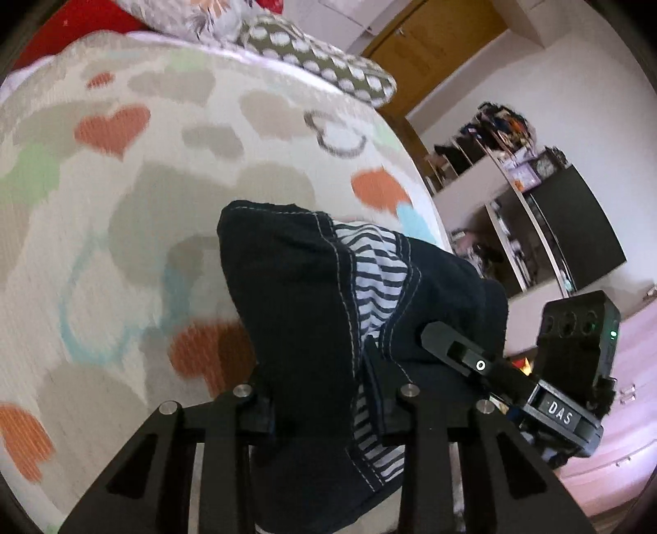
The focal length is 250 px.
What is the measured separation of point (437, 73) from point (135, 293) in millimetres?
3145

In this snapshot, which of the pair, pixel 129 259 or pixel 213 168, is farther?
pixel 213 168

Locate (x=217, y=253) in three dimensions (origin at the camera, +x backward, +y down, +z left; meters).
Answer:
(-0.174, -0.017, 0.080)

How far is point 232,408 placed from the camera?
6.8 centimetres

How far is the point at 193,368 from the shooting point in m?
0.132

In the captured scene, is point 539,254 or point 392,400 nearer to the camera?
point 392,400

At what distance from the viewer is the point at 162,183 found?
0.167 meters

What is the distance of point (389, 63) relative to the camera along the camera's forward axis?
183.7 centimetres

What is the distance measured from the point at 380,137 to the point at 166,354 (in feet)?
1.664

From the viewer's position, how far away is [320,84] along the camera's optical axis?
1.472 feet

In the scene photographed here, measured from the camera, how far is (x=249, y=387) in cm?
7.9

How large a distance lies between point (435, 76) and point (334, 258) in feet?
10.145

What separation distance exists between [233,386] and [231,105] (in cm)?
31.7

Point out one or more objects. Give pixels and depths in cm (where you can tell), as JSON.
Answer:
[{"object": "wooden door", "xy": [431, 44]}, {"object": "dark screen", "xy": [575, 222]}, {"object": "heart-patterned quilt", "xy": [122, 229], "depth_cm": 13.6}]

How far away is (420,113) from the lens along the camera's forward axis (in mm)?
2356

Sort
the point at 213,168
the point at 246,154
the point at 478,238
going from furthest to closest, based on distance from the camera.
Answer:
the point at 478,238 → the point at 246,154 → the point at 213,168

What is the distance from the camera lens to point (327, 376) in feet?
0.319

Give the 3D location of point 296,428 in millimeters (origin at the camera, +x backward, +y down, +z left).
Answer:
(-87, 61, 12)
